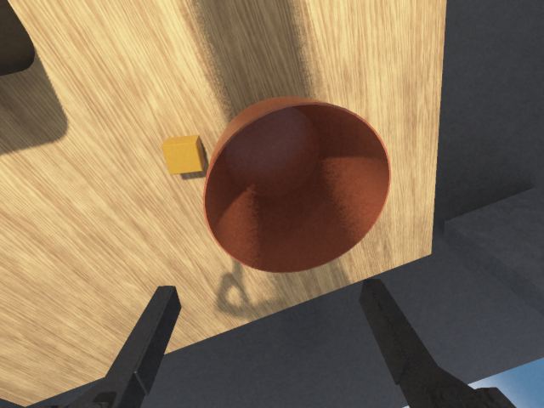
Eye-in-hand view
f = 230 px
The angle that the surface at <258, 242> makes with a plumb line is 3°.
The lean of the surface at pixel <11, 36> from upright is 0°.
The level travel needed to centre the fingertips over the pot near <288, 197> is 3.7 cm.
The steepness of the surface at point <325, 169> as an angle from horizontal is 78°.
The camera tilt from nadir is 32°.
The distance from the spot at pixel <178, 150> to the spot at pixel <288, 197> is 14.1 cm.
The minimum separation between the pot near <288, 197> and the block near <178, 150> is 1.6 cm.
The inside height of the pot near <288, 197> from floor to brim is 11.8 cm.
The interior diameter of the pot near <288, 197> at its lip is 13.9 cm.
